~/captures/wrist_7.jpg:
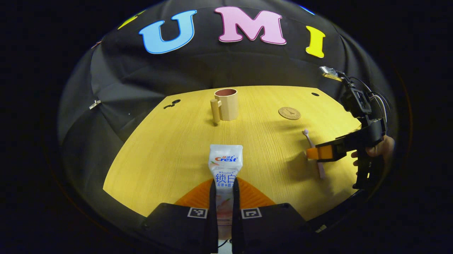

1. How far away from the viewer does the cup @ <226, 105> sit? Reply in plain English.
Roughly 34.9 centimeters.
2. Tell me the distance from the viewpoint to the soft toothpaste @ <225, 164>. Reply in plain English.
13.0 centimeters.
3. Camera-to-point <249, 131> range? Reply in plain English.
33.7 centimeters or so.
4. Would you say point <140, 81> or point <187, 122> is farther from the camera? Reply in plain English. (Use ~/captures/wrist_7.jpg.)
Point <140, 81> is further.
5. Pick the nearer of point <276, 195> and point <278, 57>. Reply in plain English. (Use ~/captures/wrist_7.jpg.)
Closer: point <276, 195>
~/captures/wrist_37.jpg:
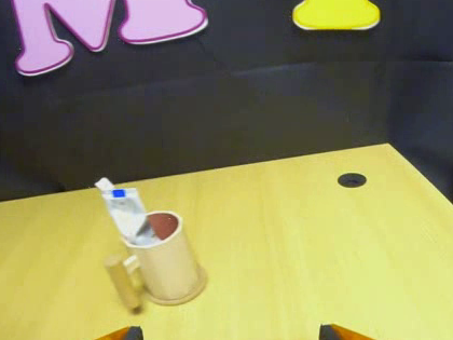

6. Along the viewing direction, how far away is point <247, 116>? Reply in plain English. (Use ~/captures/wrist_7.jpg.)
It's 40.2 centimeters away.
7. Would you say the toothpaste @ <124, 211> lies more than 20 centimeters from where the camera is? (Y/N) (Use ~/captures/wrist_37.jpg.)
Y
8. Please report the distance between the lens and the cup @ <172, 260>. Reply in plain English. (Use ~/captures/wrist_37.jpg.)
That's 39.2 centimeters.
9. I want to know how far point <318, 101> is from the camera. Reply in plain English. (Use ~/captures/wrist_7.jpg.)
44.3 centimeters from the camera.
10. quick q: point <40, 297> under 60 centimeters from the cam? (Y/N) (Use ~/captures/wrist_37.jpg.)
Y
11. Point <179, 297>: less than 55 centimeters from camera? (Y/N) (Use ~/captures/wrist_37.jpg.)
Y
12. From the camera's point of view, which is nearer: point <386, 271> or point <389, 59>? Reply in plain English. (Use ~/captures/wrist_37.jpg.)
Point <386, 271> is in front.
